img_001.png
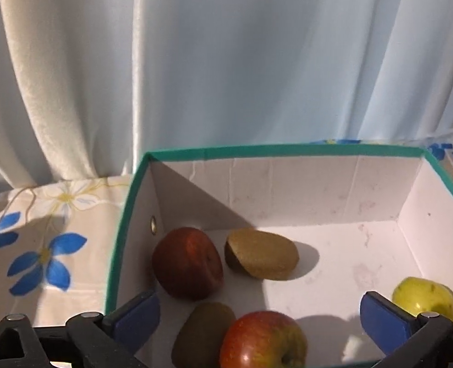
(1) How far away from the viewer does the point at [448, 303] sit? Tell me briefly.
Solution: The depth is 22.7 cm.
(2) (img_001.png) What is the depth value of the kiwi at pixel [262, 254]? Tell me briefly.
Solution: Approximately 30.7 cm.
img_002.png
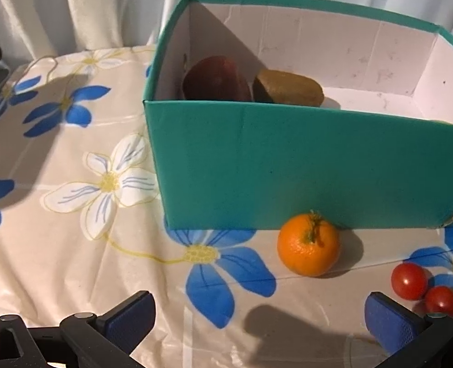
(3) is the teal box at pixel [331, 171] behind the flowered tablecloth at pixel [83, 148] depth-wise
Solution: no
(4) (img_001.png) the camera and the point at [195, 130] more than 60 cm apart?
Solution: no
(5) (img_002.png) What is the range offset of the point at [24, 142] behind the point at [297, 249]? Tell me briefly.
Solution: by 11.1 cm
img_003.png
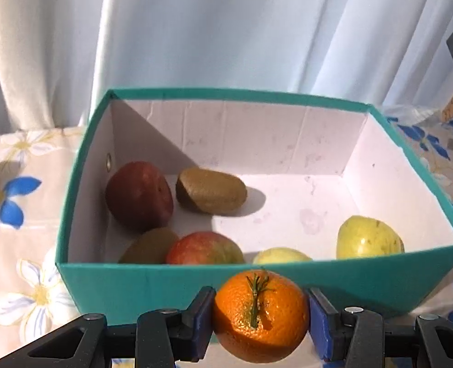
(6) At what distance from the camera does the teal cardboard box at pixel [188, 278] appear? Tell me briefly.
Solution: Around 17.4 cm.
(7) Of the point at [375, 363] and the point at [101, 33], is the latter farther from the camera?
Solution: yes
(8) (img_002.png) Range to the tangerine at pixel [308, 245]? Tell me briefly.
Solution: Roughly 19.9 cm.
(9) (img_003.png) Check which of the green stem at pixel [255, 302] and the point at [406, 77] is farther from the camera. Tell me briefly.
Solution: The point at [406, 77] is more distant.
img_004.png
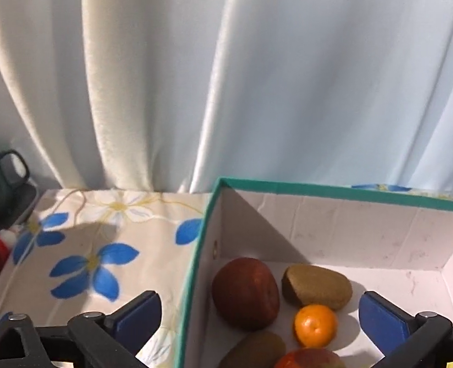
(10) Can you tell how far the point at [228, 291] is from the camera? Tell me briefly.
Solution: 27.5 cm from the camera.
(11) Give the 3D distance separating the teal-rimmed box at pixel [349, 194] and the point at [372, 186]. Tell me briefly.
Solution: Approximately 21.4 cm.
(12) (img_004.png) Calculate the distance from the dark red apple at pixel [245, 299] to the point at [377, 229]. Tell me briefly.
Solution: That's roughly 16.2 cm.
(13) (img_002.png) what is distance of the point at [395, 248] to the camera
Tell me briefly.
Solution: Its depth is about 23.4 cm.
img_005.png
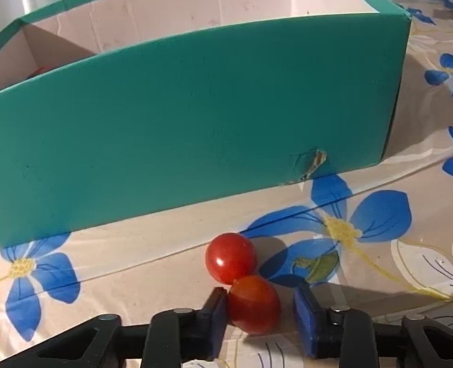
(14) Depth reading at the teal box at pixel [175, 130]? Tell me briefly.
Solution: Its depth is about 17.0 cm.
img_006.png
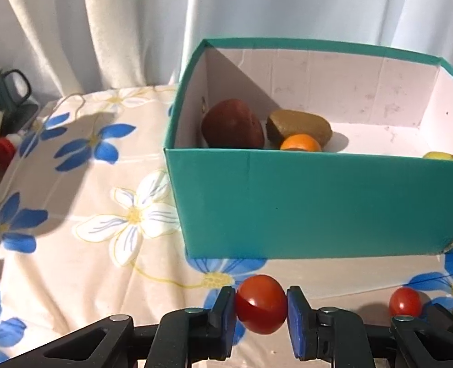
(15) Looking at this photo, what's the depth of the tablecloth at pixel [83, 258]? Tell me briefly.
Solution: Maybe 27.6 cm.
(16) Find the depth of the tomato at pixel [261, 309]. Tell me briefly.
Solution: That's 12.6 cm.
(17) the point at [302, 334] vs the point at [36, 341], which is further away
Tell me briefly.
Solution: That's the point at [36, 341].
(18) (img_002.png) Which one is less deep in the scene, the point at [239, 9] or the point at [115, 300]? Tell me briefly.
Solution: The point at [115, 300], I think.
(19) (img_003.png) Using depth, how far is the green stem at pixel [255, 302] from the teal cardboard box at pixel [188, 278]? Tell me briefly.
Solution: Somewhere around 6.6 cm.
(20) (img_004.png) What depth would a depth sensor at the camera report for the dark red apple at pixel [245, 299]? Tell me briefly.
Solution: Close to 27.0 cm.
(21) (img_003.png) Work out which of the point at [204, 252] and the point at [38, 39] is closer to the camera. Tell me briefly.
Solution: The closer one is the point at [204, 252].
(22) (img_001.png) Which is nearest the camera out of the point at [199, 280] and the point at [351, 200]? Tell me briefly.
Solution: Pretty sure it's the point at [199, 280].
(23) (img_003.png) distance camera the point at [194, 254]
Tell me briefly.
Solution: Roughly 22.1 cm from the viewpoint.
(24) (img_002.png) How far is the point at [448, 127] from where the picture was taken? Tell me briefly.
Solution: Roughly 16.6 cm.
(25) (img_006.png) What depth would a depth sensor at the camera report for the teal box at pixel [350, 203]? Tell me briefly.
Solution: The camera is 21.7 cm from the teal box at pixel [350, 203].
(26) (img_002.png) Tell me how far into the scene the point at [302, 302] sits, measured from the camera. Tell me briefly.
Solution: About 20.7 cm.
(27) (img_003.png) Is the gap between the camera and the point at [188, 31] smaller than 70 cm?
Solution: yes
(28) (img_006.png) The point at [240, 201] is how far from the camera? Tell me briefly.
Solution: The depth is 22.2 cm.
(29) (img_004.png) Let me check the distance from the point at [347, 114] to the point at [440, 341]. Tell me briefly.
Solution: Straight line: 39.4 cm.
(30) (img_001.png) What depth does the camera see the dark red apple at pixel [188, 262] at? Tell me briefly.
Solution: 27.3 cm.
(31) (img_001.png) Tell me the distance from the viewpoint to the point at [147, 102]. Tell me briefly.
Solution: The depth is 38.5 cm.
